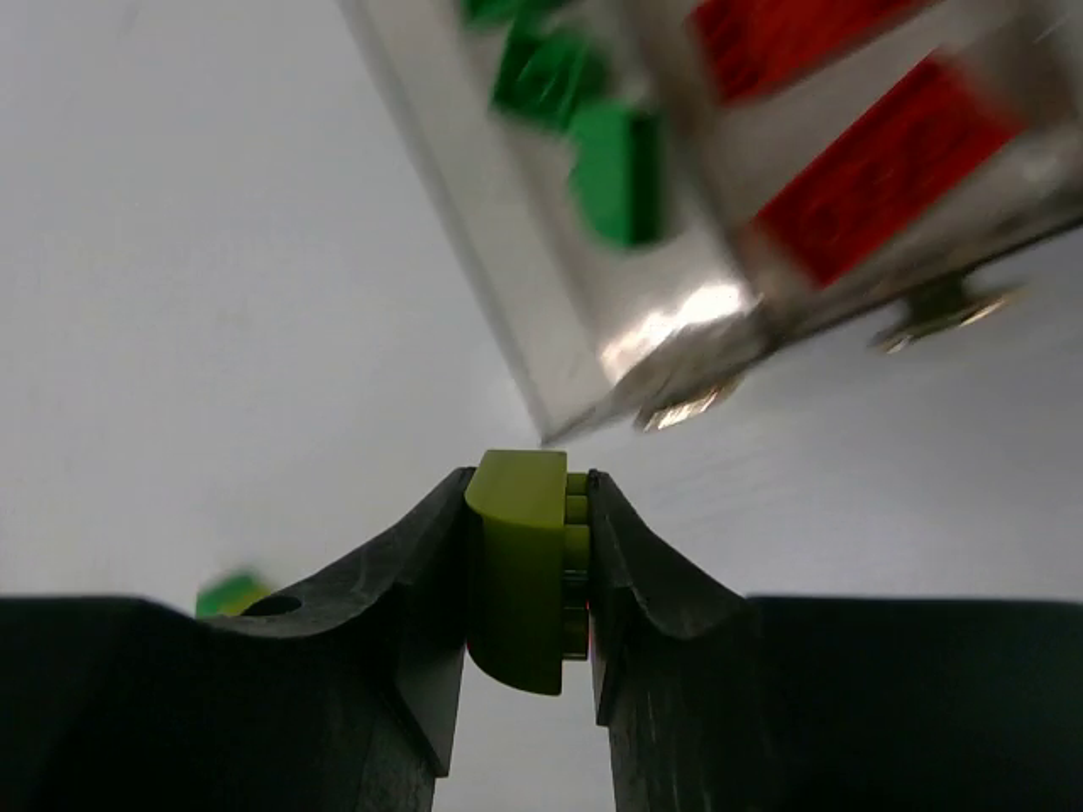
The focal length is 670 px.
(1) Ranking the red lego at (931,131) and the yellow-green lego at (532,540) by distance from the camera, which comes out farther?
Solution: the red lego
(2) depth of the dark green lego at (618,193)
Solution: 21.7 cm
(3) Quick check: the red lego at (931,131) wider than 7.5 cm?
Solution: no
